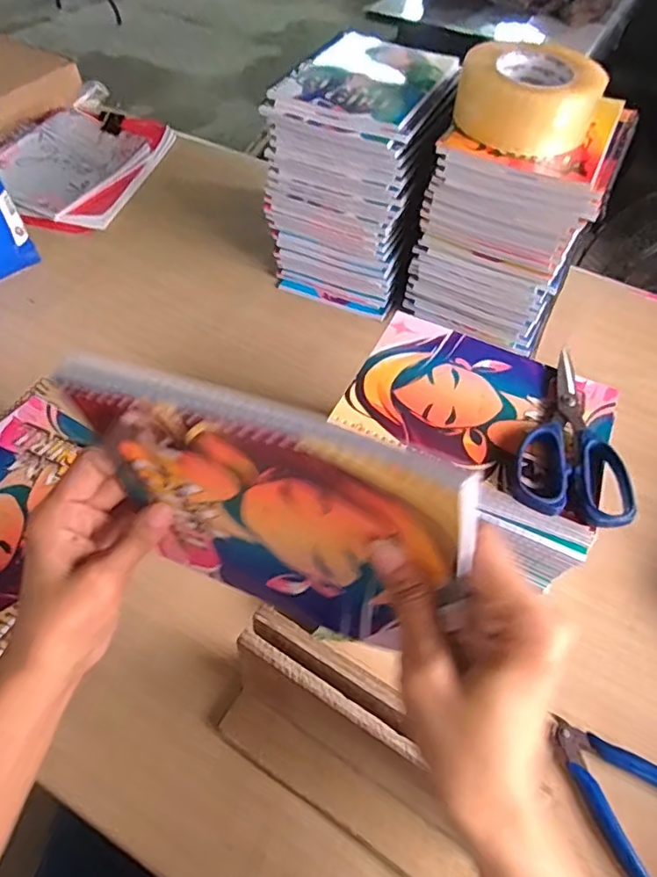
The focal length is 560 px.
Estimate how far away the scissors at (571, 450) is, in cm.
41.7
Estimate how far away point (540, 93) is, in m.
0.511
